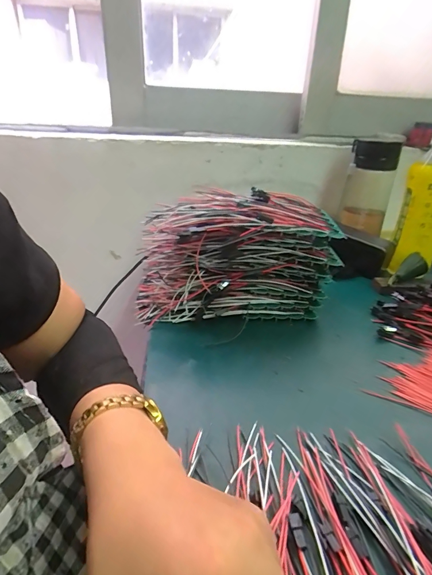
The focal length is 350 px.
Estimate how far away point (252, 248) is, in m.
0.388
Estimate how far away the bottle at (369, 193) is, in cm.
58.0
